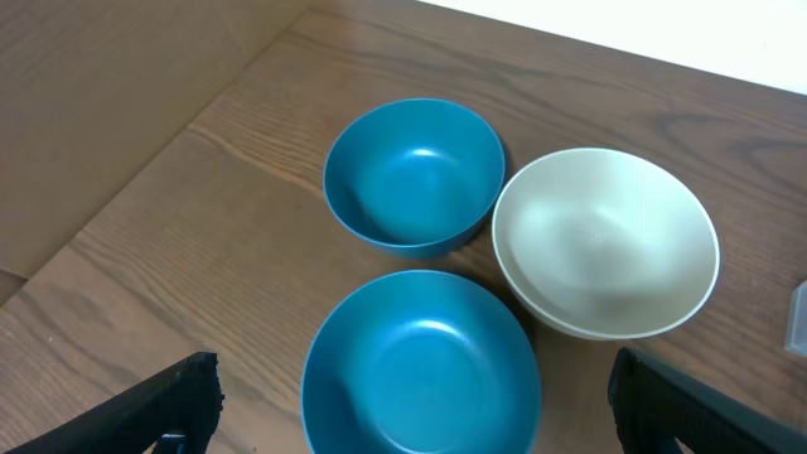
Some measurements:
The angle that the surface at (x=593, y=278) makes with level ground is 2°.
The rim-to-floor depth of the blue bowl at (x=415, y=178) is 6 cm.
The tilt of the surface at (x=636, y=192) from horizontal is 74°.
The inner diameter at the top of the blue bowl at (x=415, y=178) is 16 cm.
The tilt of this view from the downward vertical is 30°.
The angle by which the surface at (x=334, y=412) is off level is 65°.
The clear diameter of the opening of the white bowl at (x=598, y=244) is 16 cm.
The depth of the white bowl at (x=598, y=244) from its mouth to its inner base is 7 cm.
